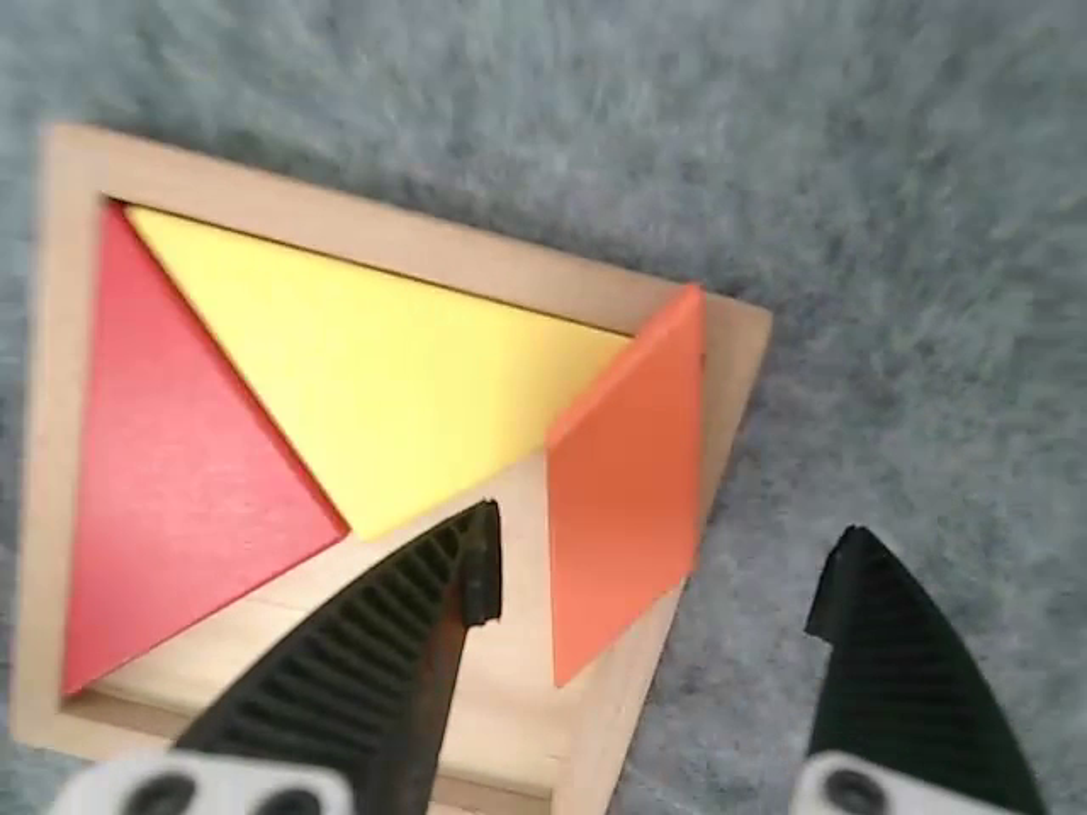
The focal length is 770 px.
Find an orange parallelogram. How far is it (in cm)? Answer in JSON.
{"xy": [629, 484], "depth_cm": 11.6}
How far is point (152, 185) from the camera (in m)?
0.127
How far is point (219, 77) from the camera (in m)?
0.131
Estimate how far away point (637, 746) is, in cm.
16.5
